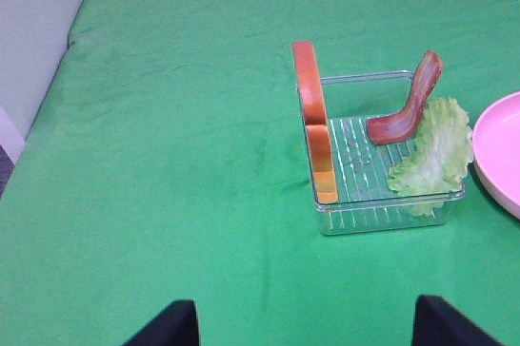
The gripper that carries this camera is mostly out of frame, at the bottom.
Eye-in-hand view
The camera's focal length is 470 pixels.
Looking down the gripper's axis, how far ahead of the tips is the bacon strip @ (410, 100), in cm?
The bacon strip @ (410, 100): 42.6 cm.
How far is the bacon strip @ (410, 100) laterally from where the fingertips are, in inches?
About 4.9 in to the right, I think.
